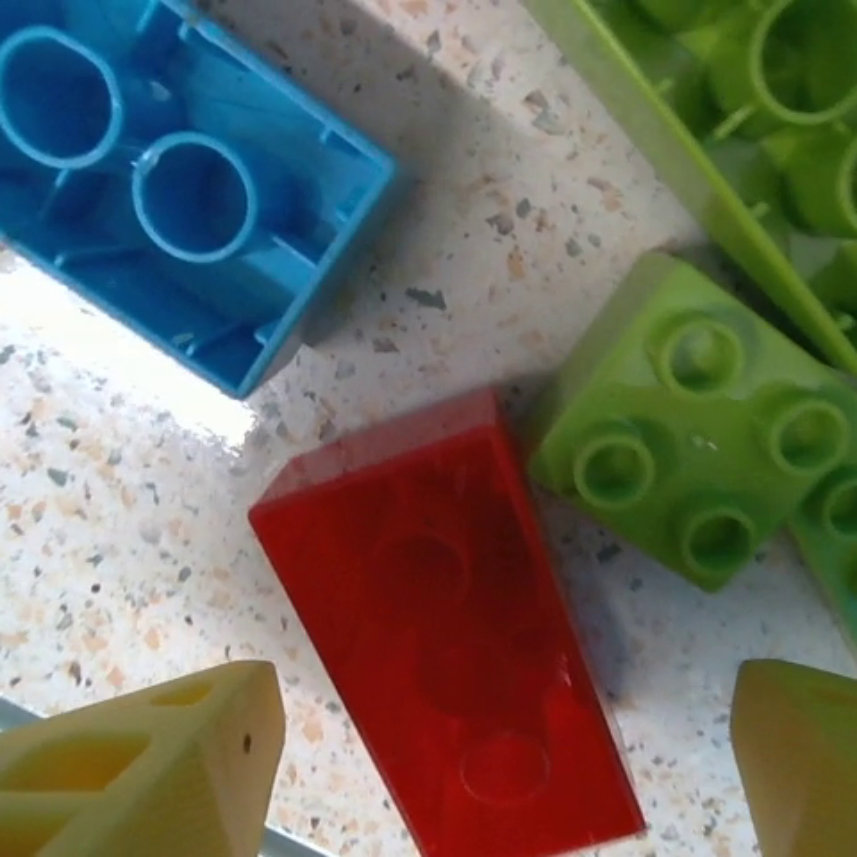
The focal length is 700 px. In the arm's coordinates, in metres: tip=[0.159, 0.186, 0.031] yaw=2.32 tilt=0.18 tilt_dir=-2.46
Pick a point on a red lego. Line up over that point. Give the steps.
Red lego: pixel (399, 534)
Going straight down, the gripper lands at: (505, 694)
Offset right in the image ≈ -0.012 m
Offset up in the image ≈ 0.024 m
Image right, in the arm's axes = (cos(yaw), sin(yaw)) = (cos(2.32), sin(2.32)) = (-0.681, 0.732)
Image up, in the arm's axes = (-sin(yaw), cos(yaw)) = (-0.732, -0.681)
Move = offset right × image right + offset up × image up = -0.012 × (-0.681, 0.732) + 0.024 × (-0.732, -0.681) = (-0.009, -0.025) m
Target = tip + move = (0.159, 0.186) + (-0.009, -0.025) = (0.150, 0.161) m
Length of the move = √((-0.009)² + (-0.025)²) = 0.027 m
Lined up before moving (within 0.02 m)? 0.027 ≥ 0.02, so no
